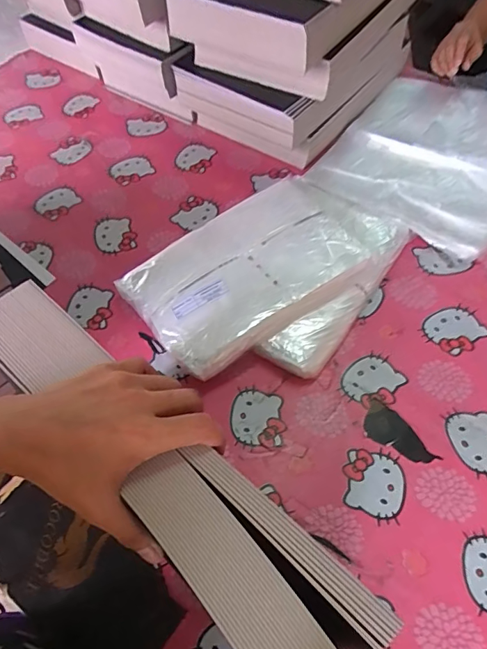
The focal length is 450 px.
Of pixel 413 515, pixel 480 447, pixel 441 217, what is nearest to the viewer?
pixel 413 515

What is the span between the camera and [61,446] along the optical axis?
0.832ft

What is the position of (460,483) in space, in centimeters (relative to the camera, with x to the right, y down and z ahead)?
(26.0, 19.7, 53.4)

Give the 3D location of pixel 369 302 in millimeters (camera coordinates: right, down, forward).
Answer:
(188, -24, 708)

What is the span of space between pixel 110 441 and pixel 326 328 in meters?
0.426

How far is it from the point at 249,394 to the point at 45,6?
100.1 centimetres

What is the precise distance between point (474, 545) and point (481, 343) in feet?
0.943

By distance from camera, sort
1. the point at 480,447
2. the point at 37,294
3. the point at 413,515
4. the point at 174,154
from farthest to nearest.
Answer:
the point at 174,154 → the point at 480,447 → the point at 413,515 → the point at 37,294

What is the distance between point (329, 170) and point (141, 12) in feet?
1.382

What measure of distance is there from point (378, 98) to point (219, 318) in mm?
706

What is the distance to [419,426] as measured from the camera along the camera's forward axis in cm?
57.8

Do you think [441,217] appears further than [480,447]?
Yes

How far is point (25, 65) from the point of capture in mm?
1169

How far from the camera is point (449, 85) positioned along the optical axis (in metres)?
1.084

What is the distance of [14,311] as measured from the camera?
369 mm

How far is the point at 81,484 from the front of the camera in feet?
0.841

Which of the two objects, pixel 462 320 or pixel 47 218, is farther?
pixel 47 218

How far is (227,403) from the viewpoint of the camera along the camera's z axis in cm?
59.4

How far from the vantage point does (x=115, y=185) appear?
888 mm

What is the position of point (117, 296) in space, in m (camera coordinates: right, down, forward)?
(-0.203, -0.037, 0.715)

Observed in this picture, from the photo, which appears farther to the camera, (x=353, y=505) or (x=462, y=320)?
(x=462, y=320)

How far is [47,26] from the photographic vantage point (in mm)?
1123

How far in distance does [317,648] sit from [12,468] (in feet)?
0.682
